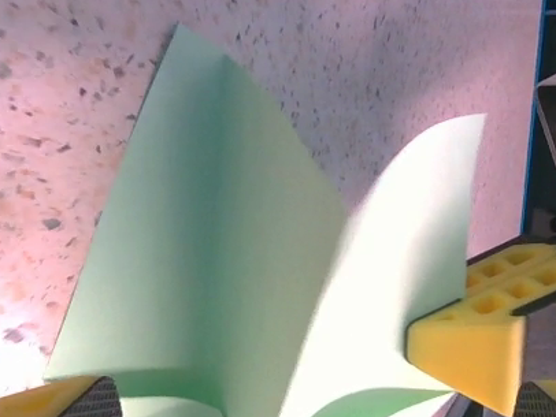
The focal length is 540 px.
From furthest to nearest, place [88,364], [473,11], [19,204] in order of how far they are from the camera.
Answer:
[473,11], [88,364], [19,204]

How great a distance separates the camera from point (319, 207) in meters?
0.152

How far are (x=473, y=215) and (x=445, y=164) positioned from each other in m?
0.296

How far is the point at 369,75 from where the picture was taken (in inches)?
9.65

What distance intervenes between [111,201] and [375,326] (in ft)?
0.296

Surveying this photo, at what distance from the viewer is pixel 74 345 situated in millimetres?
137

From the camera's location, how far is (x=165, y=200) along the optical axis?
15.4 cm

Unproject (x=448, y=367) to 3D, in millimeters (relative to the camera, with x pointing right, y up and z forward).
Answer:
(56, -52, 173)

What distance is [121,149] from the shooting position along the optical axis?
139 mm

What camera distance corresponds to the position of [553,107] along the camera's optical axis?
0.187 meters

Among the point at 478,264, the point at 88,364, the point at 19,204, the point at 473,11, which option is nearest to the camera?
the point at 19,204

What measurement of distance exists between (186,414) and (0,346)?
69 millimetres

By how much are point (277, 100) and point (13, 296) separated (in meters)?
0.107

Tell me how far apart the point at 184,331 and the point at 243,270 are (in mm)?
28

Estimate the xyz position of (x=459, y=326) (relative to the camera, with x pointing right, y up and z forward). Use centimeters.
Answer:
(5.9, -3.8, 16.8)

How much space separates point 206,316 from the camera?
0.169 m

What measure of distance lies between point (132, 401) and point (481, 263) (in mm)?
133

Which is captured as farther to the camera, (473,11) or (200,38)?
(473,11)

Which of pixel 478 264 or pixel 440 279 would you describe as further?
pixel 478 264

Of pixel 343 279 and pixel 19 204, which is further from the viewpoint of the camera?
pixel 343 279

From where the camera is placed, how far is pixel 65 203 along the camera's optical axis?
129 mm

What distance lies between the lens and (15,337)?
123 millimetres

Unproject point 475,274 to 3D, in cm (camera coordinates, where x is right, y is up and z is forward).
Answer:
(7.4, -2.4, 19.4)
